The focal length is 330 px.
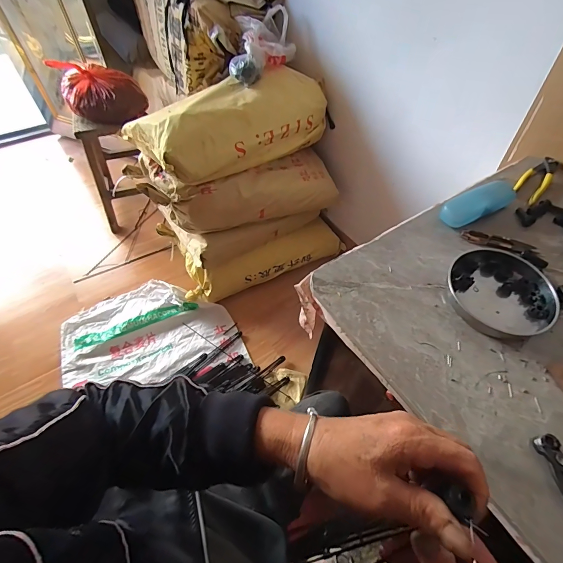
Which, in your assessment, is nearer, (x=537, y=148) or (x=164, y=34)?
(x=537, y=148)

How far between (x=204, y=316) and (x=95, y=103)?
89.5 cm

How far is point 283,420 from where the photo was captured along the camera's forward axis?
24.9 cm

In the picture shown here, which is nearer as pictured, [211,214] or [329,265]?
[329,265]

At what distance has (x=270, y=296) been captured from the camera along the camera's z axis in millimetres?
1362

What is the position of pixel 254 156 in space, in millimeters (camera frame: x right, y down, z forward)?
(-86, -402, 1041)

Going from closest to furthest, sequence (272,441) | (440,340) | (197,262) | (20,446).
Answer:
1. (20,446)
2. (272,441)
3. (440,340)
4. (197,262)

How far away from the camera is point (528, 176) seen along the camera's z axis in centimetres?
63.9

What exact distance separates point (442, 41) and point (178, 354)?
1.333m

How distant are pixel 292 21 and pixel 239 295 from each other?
1.044 meters

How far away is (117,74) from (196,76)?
1.234ft

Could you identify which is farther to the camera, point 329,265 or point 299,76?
point 299,76

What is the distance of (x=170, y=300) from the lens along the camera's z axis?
1.314 m

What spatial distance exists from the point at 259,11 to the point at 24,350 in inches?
63.33

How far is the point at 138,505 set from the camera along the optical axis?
0.359 meters

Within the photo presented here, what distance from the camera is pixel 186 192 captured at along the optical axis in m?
0.988

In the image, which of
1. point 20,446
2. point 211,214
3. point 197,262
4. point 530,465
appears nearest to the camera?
point 20,446

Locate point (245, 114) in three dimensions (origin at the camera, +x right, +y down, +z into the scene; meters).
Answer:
(-0.110, -0.506, 0.987)

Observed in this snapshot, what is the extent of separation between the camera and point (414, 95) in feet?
3.422

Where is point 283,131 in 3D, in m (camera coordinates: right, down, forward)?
(0.007, -0.495, 1.072)

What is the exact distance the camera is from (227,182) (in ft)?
3.440

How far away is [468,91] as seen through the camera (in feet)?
3.081

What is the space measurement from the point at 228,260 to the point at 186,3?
87.8 cm
